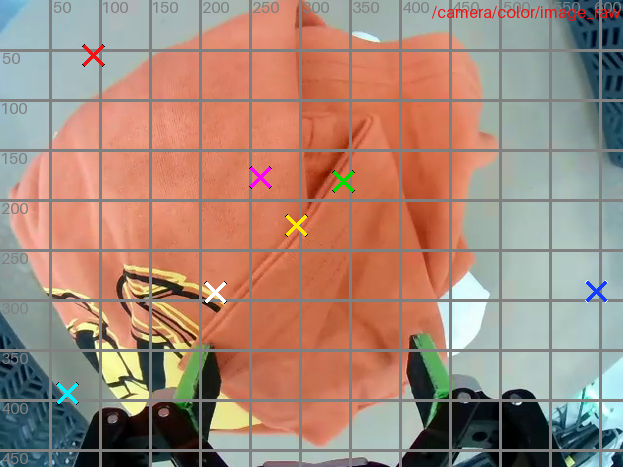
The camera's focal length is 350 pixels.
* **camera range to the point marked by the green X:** 11.8 centimeters.
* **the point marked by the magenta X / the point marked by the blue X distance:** 33.7 centimeters.
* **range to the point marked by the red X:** 17.8 centimeters.
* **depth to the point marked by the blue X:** 26.0 centimeters.
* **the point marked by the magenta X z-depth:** 11.5 centimeters.
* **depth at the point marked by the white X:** 12.8 centimeters.
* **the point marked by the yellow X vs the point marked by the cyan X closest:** The point marked by the yellow X.
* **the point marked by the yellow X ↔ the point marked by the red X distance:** 18.7 centimeters.
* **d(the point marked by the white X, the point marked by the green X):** 6.2 centimeters.
